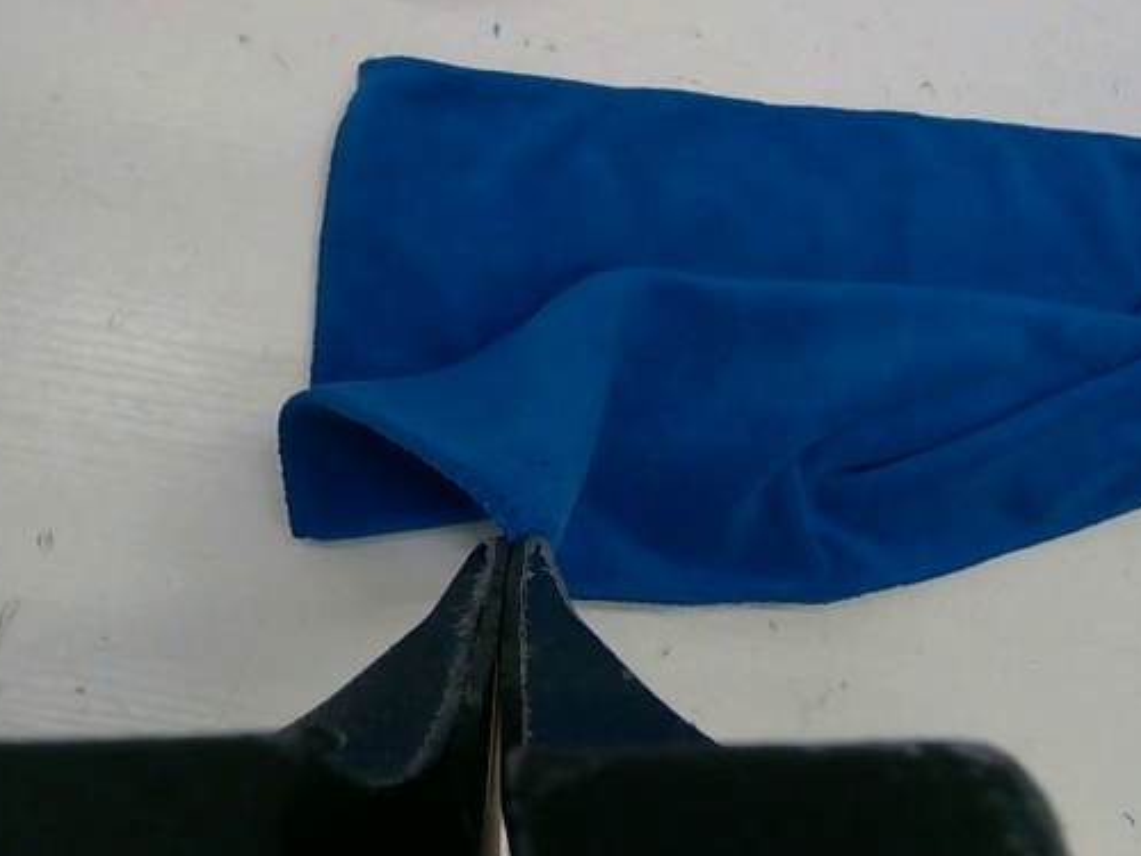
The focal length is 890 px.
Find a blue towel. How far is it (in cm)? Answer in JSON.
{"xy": [749, 352], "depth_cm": 27.1}
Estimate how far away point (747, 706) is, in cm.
27.0
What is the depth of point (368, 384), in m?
0.231
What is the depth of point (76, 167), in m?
0.247
